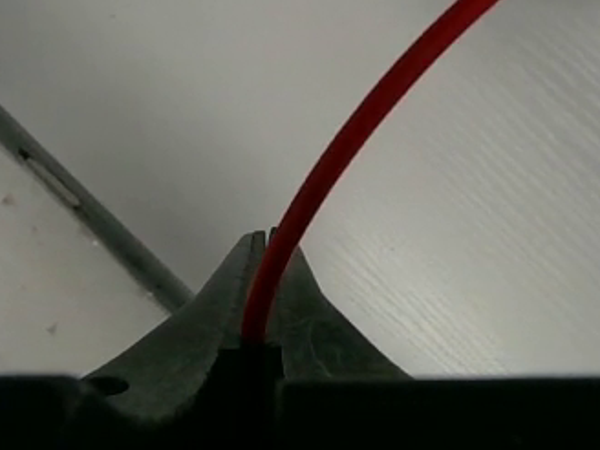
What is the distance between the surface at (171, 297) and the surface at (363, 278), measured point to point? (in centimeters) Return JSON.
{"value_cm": 9.7}
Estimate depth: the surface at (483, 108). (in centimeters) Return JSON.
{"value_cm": 29.8}
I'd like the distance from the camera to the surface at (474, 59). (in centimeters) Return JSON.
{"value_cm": 29.4}
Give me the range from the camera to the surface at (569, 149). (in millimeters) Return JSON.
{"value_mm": 294}
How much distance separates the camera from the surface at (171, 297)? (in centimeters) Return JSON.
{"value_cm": 36.0}
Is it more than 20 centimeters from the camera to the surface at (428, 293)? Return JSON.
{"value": true}
